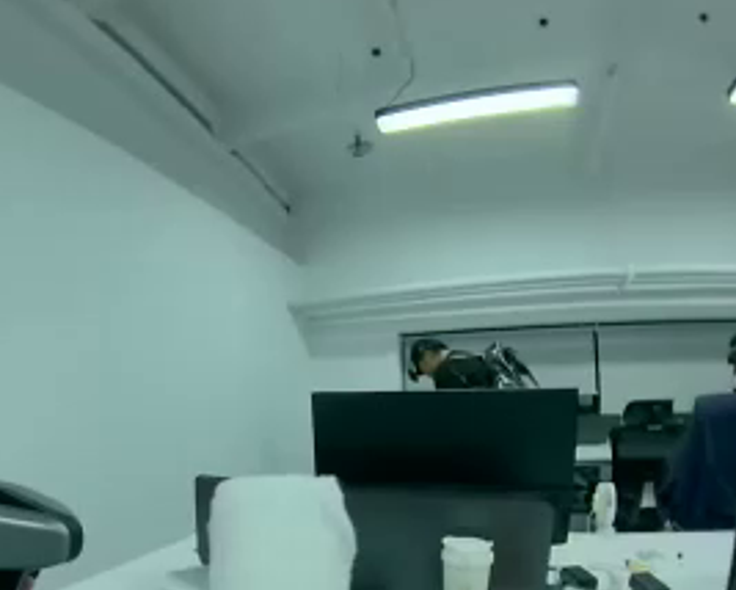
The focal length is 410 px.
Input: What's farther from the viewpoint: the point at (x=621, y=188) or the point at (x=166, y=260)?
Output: the point at (x=621, y=188)
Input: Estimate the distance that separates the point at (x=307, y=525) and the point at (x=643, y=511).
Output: 3.1 m
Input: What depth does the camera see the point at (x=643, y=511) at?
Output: 2.2 m
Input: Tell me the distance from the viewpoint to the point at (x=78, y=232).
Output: 1.6 m
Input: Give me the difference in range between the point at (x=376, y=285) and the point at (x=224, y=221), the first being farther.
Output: 1.1 m
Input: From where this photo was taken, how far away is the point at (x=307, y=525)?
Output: 0.1 m
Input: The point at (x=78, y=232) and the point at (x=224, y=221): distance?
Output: 1.4 m
